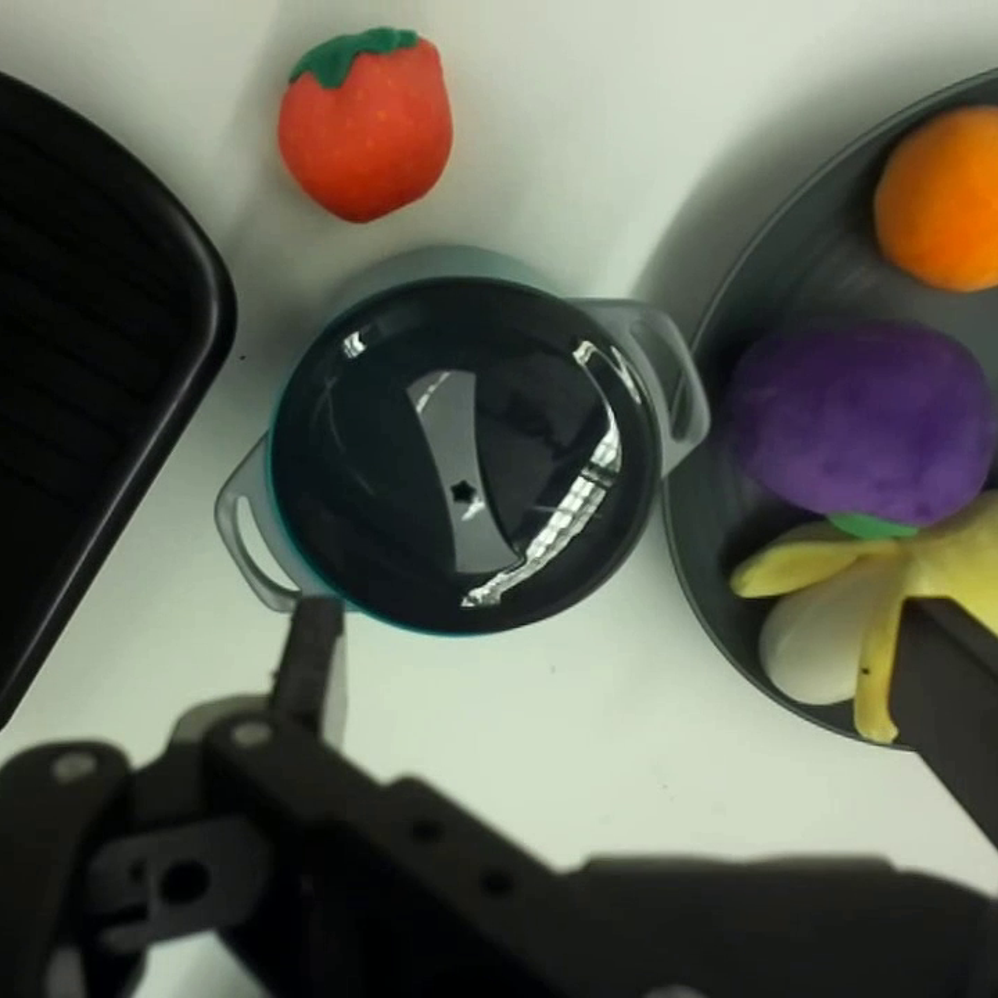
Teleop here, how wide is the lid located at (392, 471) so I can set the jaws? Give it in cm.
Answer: 11.2 centimetres
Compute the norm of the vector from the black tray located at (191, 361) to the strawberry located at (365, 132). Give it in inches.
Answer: 3.8 inches
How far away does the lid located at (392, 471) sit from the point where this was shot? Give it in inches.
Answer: 11.5 inches
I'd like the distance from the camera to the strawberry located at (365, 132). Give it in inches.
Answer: 11.7 inches
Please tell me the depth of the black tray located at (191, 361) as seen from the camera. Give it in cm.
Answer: 34.3 centimetres
